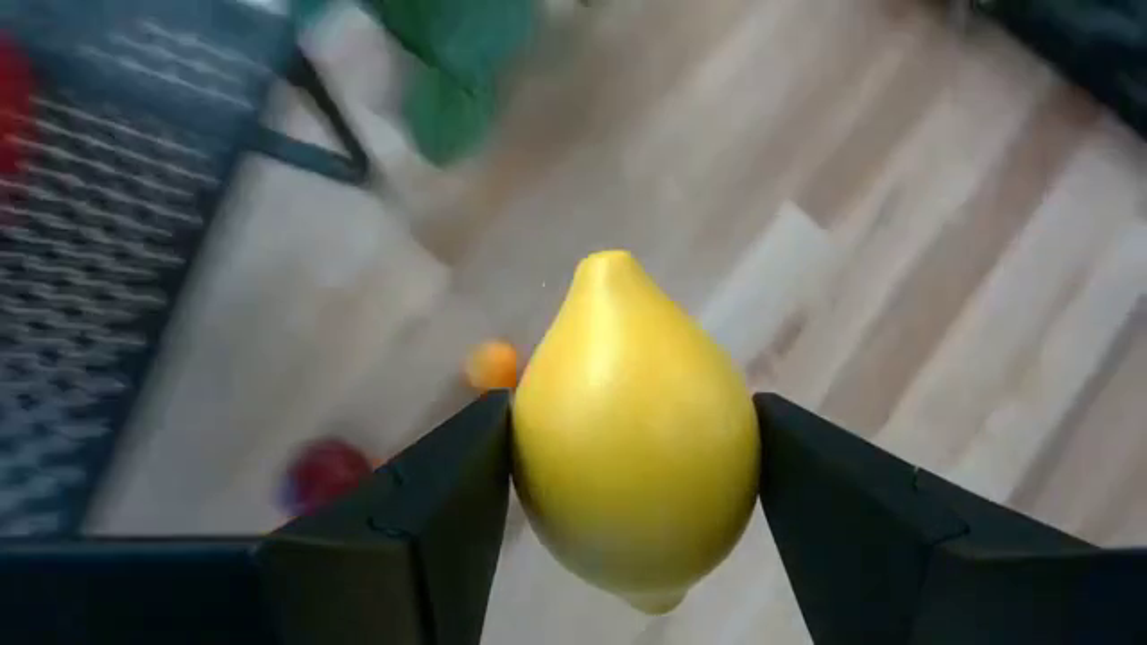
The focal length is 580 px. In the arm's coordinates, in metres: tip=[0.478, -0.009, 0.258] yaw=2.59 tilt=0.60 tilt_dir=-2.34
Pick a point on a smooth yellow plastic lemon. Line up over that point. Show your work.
Smooth yellow plastic lemon: at (635, 418)
Spot straight below the gripper: (630, 428)
Gap right in the image ≈ -0.005 m
Gap up in the image ≈ 0.000 m
Image right, in the arm's axes = (cos(yaw), sin(yaw)) = (cos(2.59), sin(2.59)) = (-0.852, 0.524)
Image up, in the arm's axes = (-sin(yaw), cos(yaw)) = (-0.524, -0.852)
Move = gap right × image right + gap up × image up = -0.005 × (-0.852, 0.524) + 0.000 × (-0.524, -0.852) = (0.004, -0.003) m
Goal = tip + move = (0.478, -0.009) + (0.004, -0.003) = (0.482, -0.012) m
Length of the move = √(0.004² + (-0.003)²) = 0.005 m
Already lined up (within 0.02 m)? 0.005 < 0.02, so yes
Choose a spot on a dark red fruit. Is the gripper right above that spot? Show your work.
Dark red fruit: at (328, 468)
Spot straight below the gripper: (630, 428)
Gap right in the image ≈ -0.106 m
Gap up in the image ≈ -0.008 m
Image right, in the arm's axes = (cos(yaw), sin(yaw)) = (cos(2.59), sin(2.59)) = (-0.852, 0.524)
Image up, in the arm's axes = (-sin(yaw), cos(yaw)) = (-0.524, -0.852)
Move = gap right × image right + gap up × image up = -0.106 × (-0.852, 0.524) + (-0.008) × (-0.524, -0.852) = (0.095, -0.049) m
Goal = tip + move = (0.478, -0.009) + (0.095, -0.049) = (0.573, -0.058) m
Length of the move = √(0.095² + (-0.049)²) = 0.107 m
Lined up (within 0.02 m)? 0.107 ≥ 0.02, so no
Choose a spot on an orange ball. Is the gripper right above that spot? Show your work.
Orange ball: at (491, 361)
Spot straight below the gripper: (630, 428)
Gap right in the image ≈ -0.026 m
Gap up in the image ≈ 0.051 m
Image right, in the arm's axes = (cos(yaw), sin(yaw)) = (cos(2.59), sin(2.59)) = (-0.852, 0.524)
Image up, in the arm's axes = (-sin(yaw), cos(yaw)) = (-0.524, -0.852)
Move = gap right × image right + gap up × image up = -0.026 × (-0.852, 0.524) + 0.051 × (-0.524, -0.852) = (-0.005, -0.057) m
Goal = tip + move = (0.478, -0.009) + (-0.005, -0.057) = (0.473, -0.066) m
Length of the move = √((-0.005)² + (-0.057)²) = 0.057 m
Lined up (within 0.02 m)? 0.057 ≥ 0.02, so no
